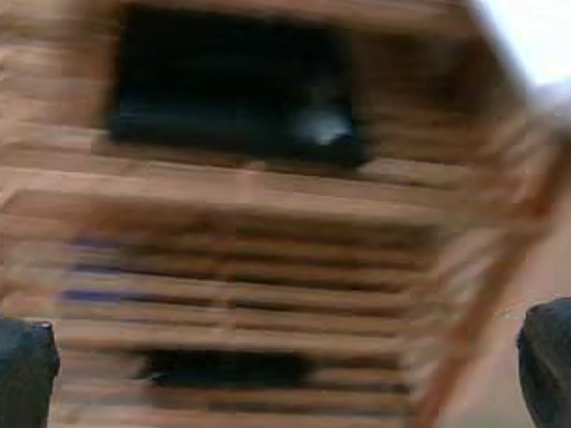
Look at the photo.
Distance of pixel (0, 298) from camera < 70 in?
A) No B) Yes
B
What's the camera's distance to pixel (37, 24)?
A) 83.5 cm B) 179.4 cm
A
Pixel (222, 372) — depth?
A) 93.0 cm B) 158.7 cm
A
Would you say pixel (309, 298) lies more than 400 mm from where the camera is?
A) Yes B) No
A
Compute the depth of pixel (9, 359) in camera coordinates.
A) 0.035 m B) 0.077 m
B
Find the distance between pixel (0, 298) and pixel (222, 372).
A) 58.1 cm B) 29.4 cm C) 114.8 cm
B
